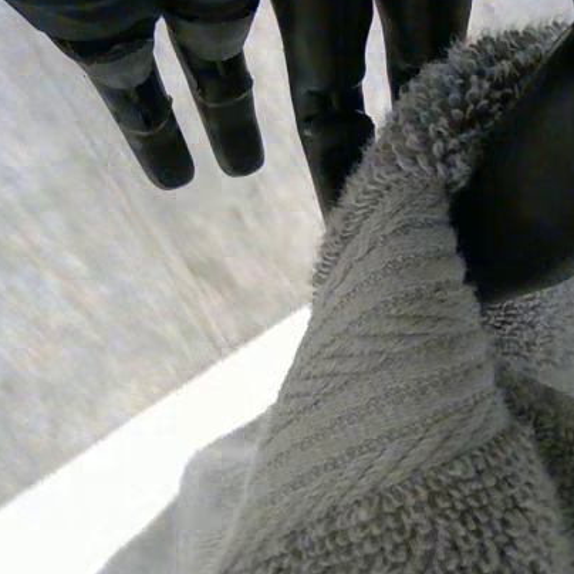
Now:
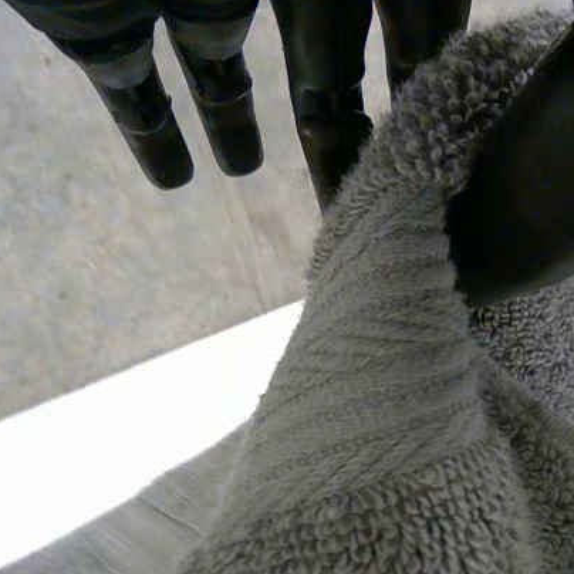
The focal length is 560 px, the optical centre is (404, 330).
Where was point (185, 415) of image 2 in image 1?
[153, 480]
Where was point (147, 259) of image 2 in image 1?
[89, 330]
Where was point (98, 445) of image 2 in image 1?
[67, 532]
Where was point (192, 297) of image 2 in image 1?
[145, 359]
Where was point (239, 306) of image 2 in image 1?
[196, 357]
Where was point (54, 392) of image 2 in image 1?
[19, 489]
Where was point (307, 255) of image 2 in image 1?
[255, 291]
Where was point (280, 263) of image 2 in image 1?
[229, 305]
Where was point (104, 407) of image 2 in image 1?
[71, 491]
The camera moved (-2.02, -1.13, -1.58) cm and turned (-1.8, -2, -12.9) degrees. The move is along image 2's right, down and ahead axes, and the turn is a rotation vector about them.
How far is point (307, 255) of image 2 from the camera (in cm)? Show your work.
Same point in image 1: (255, 291)
Lens distortion: small
With the camera's turn undone = (255, 291) rotated by (1.8, 2, 12.9) degrees = (289, 244)
Parallax in x = 289 − 307 = -18 px
Pixels from centre = 289 − 404 = -115 px
Depth = (focal length × move right − pixels from centre × move ahead) / parallax = (560 × (-2.02) − (-115) × (-1.58)) / (-18) = (-1131.2 − 181.7) / (-18) = -1312.9 / (-18) = 72.9 cm
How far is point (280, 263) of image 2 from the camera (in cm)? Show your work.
Same point in image 1: (229, 305)
Lens distortion: small
With the camera's turn undone = (229, 305) rotated by (1.8, 2, 12.9) degrees = (261, 252)
Parallax in x = 261 − 280 = -19 px
Pixels from centre = 261 − 404 = -143 px
Depth = (focal length × move right − pixels from centre × move ahead) / parallax = (560 × (-2.02) − (-143) × (-1.58)) / (-19) = (-1131.2 − 225.94) / (-19) = -1357.14 / (-19) = 71.4 cm
